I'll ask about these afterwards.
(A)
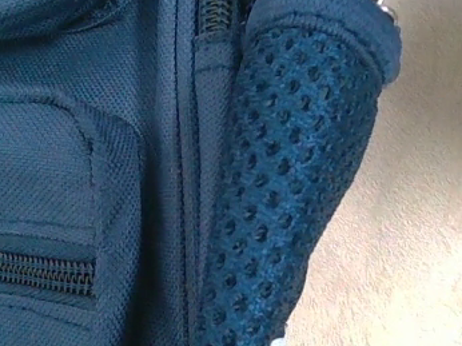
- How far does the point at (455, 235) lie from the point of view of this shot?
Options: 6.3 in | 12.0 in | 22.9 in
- 6.3 in
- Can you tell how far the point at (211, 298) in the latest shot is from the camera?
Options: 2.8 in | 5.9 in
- 2.8 in
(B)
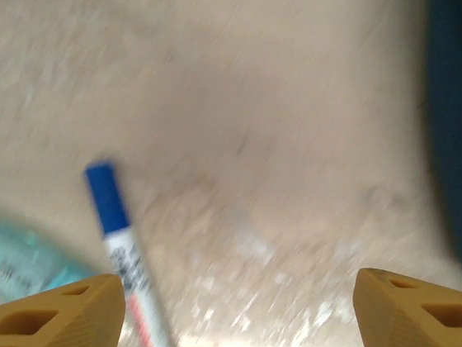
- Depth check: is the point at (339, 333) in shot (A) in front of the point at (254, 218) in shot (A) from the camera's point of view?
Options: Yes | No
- No
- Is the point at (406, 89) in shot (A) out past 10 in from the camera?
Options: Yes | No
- No
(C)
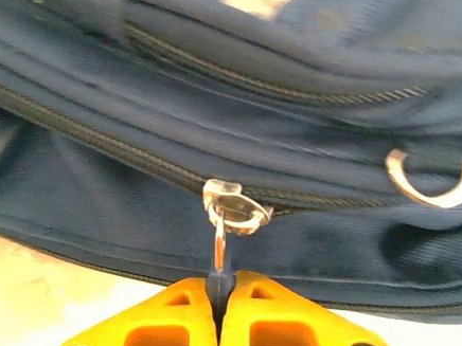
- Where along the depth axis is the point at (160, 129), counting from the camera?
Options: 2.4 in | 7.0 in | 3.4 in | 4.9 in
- 3.4 in
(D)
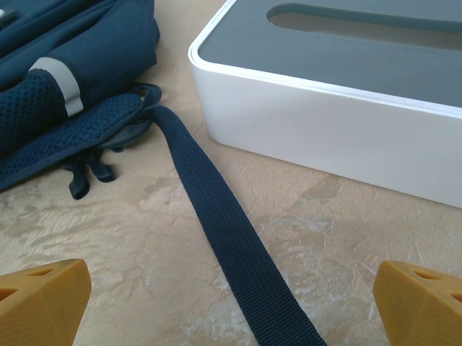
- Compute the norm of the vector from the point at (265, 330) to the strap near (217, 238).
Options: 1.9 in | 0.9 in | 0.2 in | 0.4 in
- 1.9 in
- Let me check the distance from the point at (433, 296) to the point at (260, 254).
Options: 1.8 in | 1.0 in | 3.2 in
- 3.2 in
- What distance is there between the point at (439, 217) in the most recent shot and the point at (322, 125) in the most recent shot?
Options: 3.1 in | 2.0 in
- 3.1 in
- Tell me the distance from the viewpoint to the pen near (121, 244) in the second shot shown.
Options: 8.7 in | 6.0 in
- 6.0 in
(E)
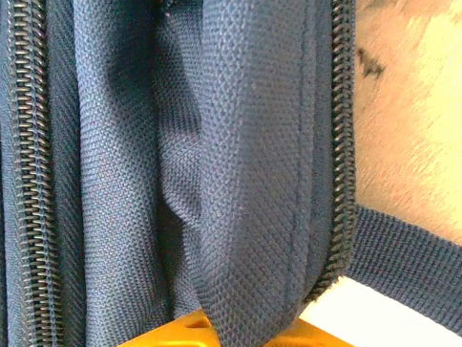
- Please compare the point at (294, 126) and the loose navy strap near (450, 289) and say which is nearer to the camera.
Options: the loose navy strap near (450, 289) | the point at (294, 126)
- the point at (294, 126)
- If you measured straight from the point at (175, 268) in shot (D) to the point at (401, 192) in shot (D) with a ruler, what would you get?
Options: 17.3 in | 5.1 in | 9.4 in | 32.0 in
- 5.1 in
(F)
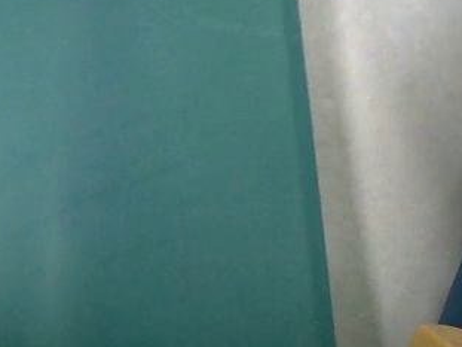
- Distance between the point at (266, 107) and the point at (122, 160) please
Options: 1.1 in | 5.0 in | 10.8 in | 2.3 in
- 1.1 in
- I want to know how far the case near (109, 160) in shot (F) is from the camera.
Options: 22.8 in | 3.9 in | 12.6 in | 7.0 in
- 3.9 in
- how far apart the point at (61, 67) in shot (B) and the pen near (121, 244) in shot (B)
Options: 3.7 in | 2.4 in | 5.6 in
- 3.7 in
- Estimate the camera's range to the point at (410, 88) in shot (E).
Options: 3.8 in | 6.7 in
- 3.8 in
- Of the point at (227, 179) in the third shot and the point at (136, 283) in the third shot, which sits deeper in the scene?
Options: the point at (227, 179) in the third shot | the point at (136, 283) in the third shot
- the point at (136, 283) in the third shot
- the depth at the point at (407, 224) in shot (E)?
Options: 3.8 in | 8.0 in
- 3.8 in
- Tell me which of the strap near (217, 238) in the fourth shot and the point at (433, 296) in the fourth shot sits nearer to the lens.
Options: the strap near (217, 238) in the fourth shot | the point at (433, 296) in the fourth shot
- the point at (433, 296) in the fourth shot
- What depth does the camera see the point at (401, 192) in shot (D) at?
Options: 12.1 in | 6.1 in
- 6.1 in
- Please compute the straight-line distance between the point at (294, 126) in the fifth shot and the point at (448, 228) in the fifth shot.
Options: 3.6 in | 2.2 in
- 2.2 in
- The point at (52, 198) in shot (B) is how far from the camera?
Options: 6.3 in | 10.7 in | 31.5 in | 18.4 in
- 6.3 in
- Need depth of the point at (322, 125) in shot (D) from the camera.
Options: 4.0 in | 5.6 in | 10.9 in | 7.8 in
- 5.6 in
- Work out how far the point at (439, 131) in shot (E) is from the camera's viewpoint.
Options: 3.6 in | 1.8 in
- 3.6 in
